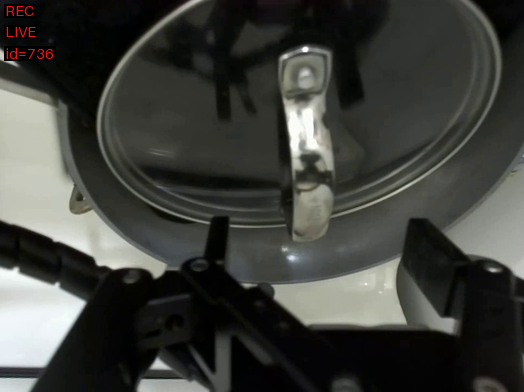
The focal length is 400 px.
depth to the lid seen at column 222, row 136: 191 millimeters
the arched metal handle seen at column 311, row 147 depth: 144 millimeters
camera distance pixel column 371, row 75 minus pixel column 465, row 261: 26 millimeters
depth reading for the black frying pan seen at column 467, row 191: 215 millimeters
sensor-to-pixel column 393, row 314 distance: 375 millimeters
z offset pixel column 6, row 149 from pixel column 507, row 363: 181 millimeters
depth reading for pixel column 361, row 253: 248 millimeters
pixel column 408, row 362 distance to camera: 87 millimeters
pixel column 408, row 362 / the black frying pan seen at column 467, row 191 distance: 154 millimeters
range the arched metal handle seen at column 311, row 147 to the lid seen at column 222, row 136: 60 millimeters
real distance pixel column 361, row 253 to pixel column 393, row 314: 159 millimeters
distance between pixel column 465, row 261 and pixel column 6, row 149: 271 millimeters
